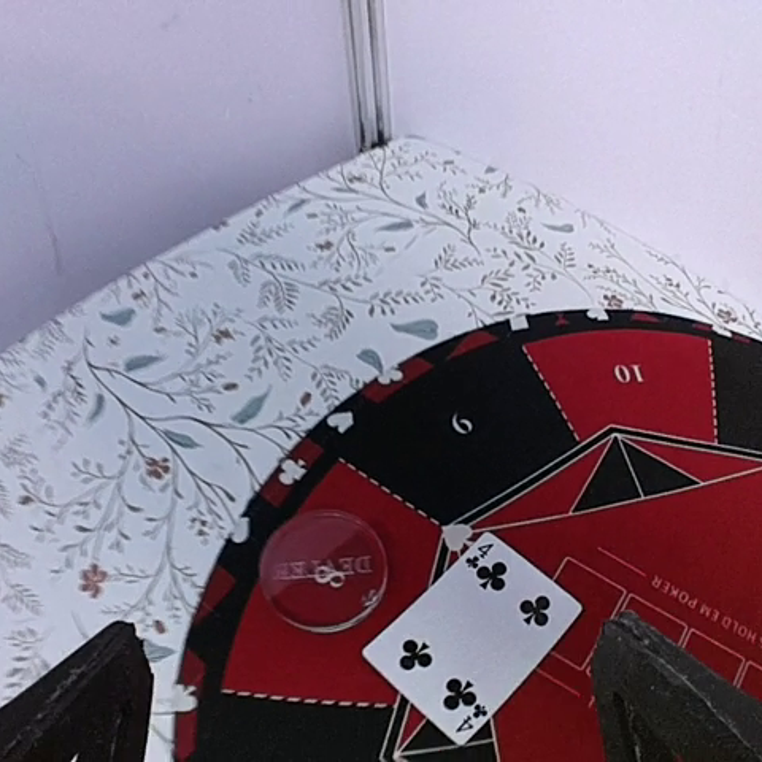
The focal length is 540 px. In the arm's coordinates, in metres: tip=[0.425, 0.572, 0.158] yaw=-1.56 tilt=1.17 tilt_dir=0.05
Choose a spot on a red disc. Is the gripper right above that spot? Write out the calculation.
Red disc: pixel (324, 559)
Spot straight below the gripper: (400, 721)
Offset right in the picture ≈ -0.032 m
Offset up in the picture ≈ 0.077 m
Picture right, in the arm's axes = (cos(yaw), sin(yaw)) = (cos(-1.56), sin(-1.56)) = (0.011, -1.000)
Picture up, in the arm's axes = (-sin(yaw), cos(yaw)) = (1.000, 0.011)
Move = offset right × picture right + offset up × picture up = -0.032 × (0.011, -1.000) + 0.077 × (1.000, 0.011) = (0.077, 0.033) m
Goal = tip + move = (0.425, 0.572) + (0.077, 0.033) = (0.502, 0.605) m
Length of the move = √(0.077² + 0.033²) = 0.084 m
Lined up (within 0.02 m)? 0.084 ≥ 0.02, so no
